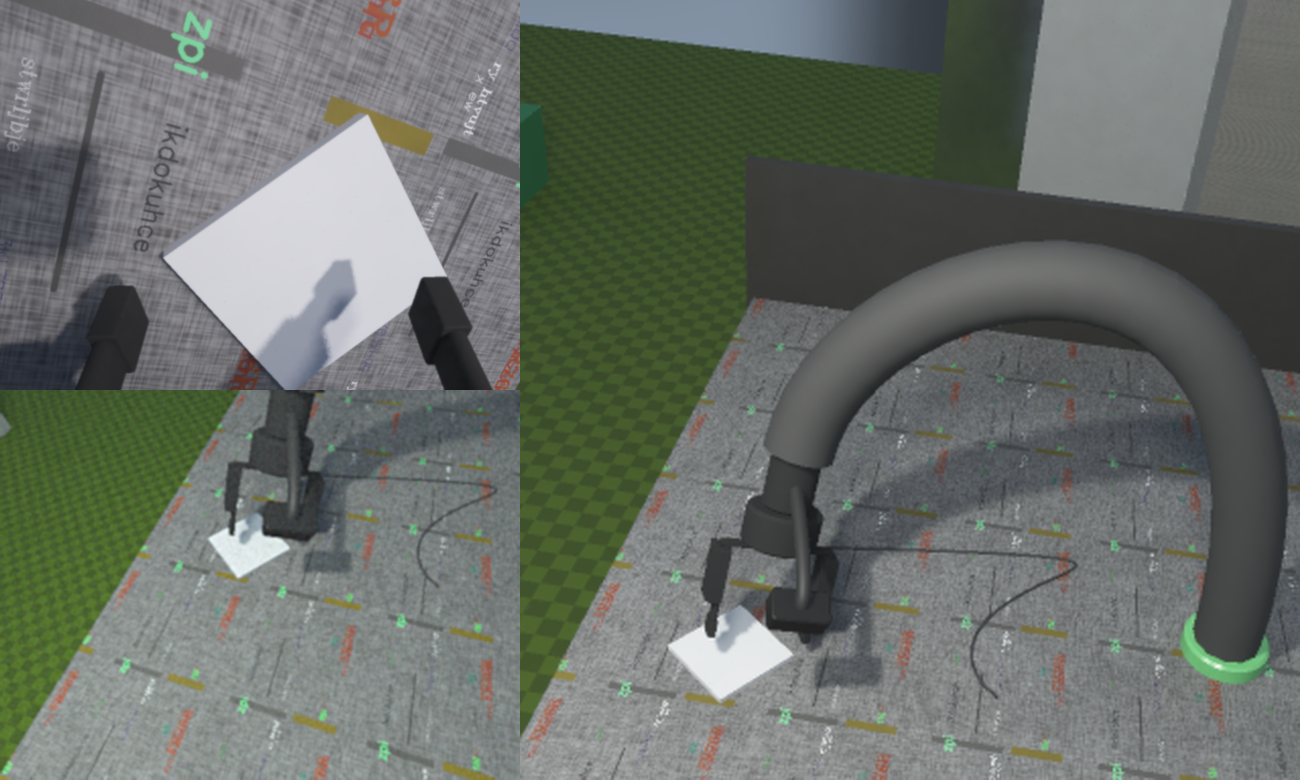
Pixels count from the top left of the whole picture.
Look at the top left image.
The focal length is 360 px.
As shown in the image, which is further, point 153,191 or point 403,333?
point 403,333

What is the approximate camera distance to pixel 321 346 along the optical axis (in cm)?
15.8

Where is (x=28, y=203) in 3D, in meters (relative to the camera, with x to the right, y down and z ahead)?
(-0.075, 0.003, 0.118)

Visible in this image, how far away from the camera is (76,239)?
0.12m

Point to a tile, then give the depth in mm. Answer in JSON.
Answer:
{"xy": [311, 255], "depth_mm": 142}

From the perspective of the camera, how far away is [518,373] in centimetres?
21.0

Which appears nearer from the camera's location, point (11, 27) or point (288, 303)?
point (11, 27)

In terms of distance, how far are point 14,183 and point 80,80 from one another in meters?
0.04

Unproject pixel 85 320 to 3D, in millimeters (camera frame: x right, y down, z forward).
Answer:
(-65, 46, 136)

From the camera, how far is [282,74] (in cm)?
12.3

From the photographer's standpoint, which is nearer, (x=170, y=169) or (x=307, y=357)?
(x=170, y=169)

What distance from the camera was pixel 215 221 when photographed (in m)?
0.13

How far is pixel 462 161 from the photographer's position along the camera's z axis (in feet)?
0.50

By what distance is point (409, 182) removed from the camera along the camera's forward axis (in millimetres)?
149

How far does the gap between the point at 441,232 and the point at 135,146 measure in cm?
13.7

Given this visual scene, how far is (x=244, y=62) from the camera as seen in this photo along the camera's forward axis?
11.9cm

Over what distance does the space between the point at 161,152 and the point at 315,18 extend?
0.230ft

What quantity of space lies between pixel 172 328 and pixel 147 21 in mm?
113
